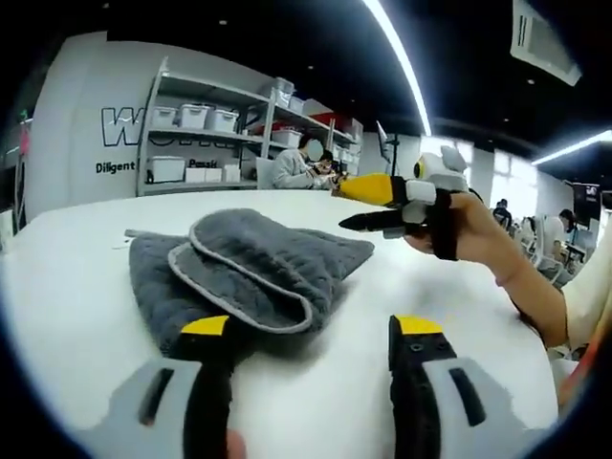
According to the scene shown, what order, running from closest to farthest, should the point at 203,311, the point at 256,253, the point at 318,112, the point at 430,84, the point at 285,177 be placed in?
the point at 203,311, the point at 256,253, the point at 285,177, the point at 430,84, the point at 318,112

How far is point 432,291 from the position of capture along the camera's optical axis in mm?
230

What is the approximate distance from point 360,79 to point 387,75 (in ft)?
1.751

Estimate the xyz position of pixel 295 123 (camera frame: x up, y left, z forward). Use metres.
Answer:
(1.906, 0.269, 3.296)

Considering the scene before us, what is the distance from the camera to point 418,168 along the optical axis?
0.246 meters

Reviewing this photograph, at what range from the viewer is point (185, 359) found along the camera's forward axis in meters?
0.063

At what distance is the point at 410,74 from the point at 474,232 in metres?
2.992

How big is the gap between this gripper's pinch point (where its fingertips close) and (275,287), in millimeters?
31

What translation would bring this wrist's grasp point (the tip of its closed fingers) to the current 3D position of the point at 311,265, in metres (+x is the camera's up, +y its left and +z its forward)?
(0.017, -0.004, 0.062)

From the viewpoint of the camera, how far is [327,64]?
7.967 feet

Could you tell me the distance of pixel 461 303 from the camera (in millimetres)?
197

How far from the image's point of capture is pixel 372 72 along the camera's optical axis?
8.129 ft

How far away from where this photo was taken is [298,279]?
0.507ft

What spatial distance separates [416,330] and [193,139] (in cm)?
285.0

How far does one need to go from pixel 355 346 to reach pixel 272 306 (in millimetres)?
75

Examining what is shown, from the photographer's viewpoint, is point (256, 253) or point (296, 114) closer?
point (256, 253)

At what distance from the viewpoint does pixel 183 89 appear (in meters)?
1.520

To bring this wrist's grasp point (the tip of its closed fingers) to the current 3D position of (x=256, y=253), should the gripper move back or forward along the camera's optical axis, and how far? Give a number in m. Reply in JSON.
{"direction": "forward", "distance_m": 0.045}

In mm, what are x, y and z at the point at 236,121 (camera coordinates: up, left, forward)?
(1626, 1108, 2606)

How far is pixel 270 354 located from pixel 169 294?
0.087m

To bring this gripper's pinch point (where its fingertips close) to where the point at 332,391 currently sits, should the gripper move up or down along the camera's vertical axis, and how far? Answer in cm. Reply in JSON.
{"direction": "down", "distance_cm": 5.3}

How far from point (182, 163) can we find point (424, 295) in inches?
92.67

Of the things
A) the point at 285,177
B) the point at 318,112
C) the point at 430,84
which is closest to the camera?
the point at 285,177

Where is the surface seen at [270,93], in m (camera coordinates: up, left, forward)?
(1.985, 0.580, 2.424)

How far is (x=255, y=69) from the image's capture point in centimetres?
249.3

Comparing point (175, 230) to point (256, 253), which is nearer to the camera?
point (256, 253)
